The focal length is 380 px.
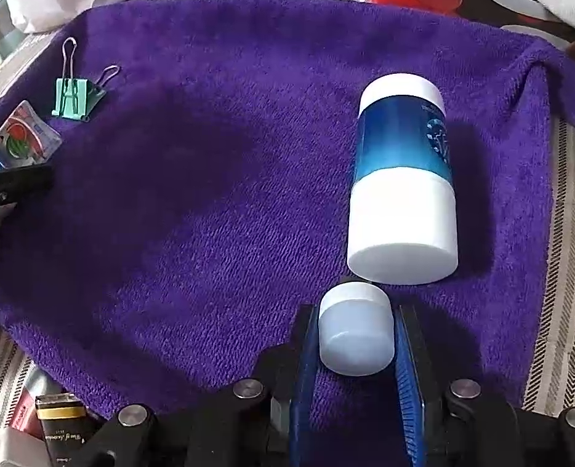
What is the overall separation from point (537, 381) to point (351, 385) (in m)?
0.068

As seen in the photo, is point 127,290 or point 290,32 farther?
point 290,32

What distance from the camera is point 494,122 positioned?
152 millimetres

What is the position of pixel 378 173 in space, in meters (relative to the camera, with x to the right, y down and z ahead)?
(0.028, -0.019, 0.115)

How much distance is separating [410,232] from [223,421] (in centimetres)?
7.0

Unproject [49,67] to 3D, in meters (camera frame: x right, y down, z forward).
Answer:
(-0.187, -0.120, 0.226)

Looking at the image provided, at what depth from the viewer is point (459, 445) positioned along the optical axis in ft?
0.205

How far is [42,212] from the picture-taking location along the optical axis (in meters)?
0.183

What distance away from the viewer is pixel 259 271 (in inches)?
5.64

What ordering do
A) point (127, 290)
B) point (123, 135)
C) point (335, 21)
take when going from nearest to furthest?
point (127, 290) < point (335, 21) < point (123, 135)

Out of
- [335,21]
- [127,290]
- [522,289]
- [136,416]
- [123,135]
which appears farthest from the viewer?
[123,135]

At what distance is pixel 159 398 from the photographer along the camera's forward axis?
0.405ft

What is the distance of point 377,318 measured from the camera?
10.6cm

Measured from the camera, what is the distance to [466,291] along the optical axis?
0.402 feet

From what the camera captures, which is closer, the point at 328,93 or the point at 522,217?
the point at 522,217

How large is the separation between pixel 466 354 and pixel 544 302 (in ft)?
0.136

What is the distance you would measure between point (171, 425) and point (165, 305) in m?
0.073

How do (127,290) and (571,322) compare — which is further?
(127,290)

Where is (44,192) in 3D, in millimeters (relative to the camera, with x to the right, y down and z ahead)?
(-146, -22, 191)

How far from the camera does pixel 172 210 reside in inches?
6.50

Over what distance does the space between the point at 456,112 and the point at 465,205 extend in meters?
0.054

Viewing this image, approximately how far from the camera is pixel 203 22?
0.682ft

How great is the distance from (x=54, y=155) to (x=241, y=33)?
139 mm
